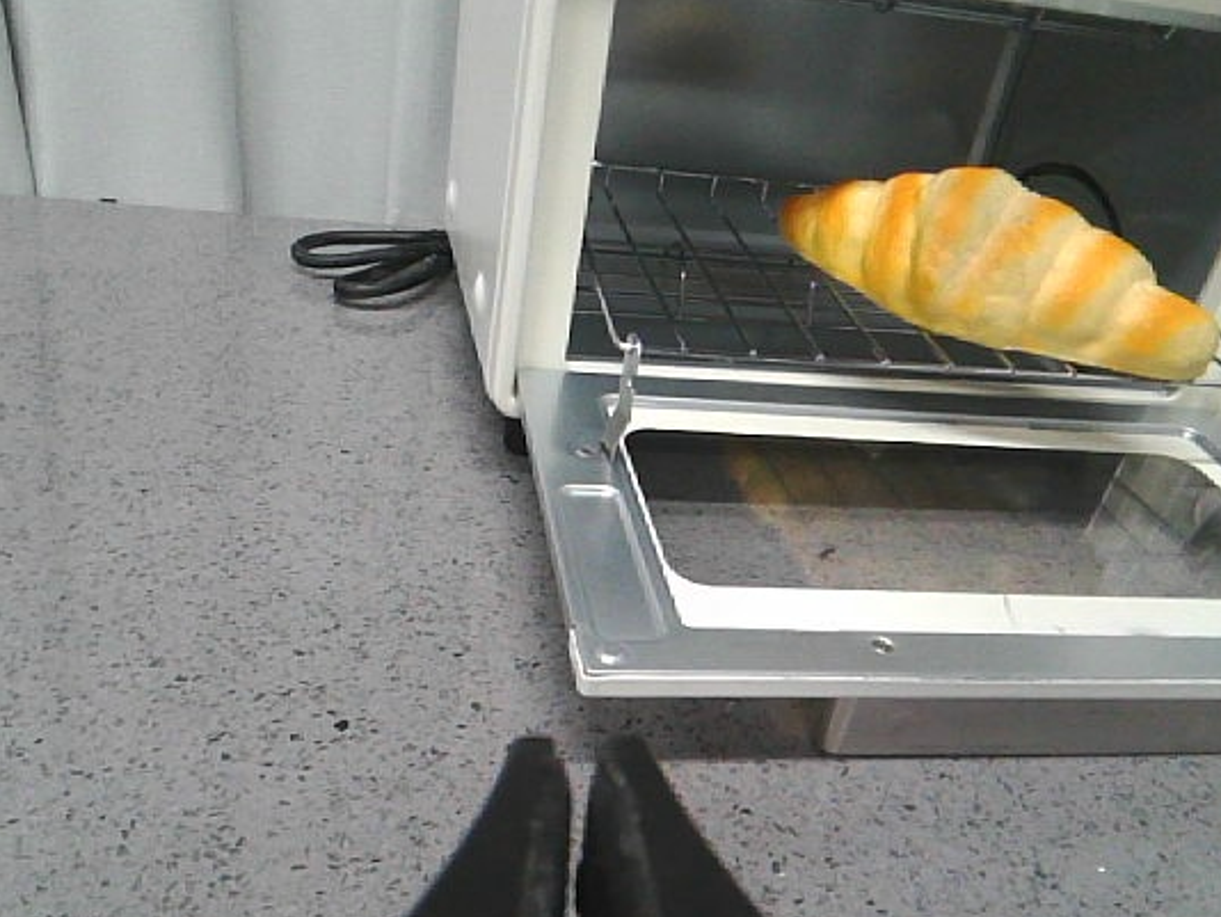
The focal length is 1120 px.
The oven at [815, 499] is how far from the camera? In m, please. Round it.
About 0.43 m from the camera.

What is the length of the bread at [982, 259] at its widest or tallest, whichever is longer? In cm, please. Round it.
Approximately 15 cm.

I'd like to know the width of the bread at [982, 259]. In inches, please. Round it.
That'd be about 2 in.

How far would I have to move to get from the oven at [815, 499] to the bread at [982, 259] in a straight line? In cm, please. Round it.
About 11 cm apart.

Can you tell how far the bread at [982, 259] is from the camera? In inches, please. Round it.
15 in, roughly.

